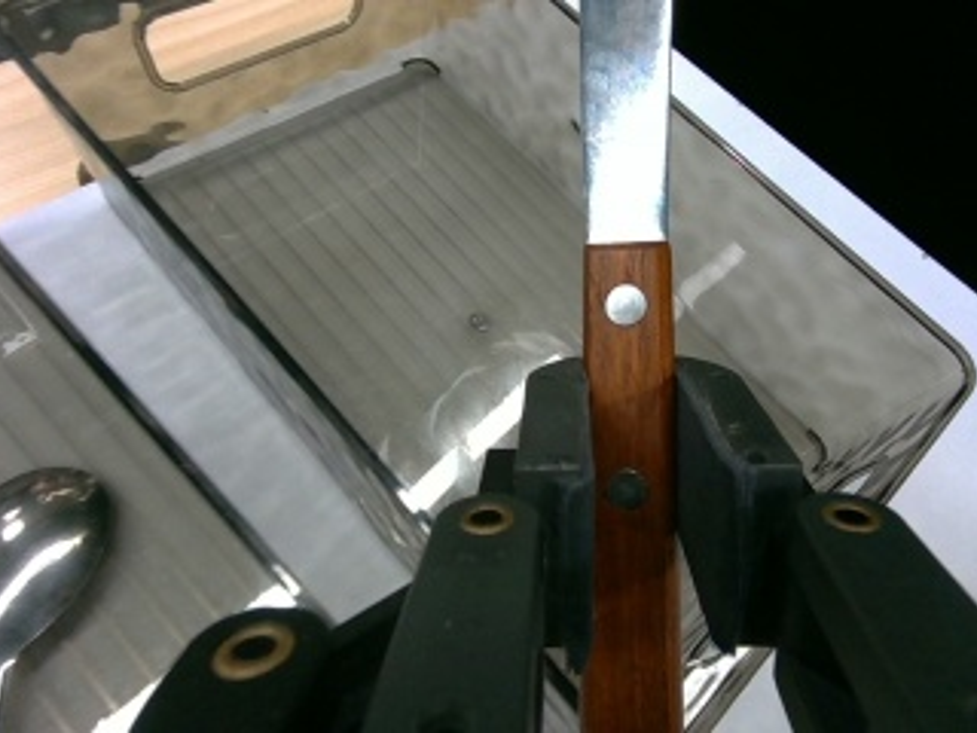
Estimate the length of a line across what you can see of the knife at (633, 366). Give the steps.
Real span ≈ 1.2 cm
Edge pixels: (584, 366), (673, 366)
Span in the image = 673 − 584 = 89 px
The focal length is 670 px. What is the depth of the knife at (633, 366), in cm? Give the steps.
Distance = focal length × real span / span in the image = 670 × 1.2 / 89 = 9.0 cm
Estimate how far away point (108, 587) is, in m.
0.188
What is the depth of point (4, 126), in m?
0.251
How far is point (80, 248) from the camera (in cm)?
23.4
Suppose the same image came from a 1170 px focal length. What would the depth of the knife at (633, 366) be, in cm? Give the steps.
Distance = focal length × real span / span in the image = 1170 × 1.2 / 89 = 15.8 cm
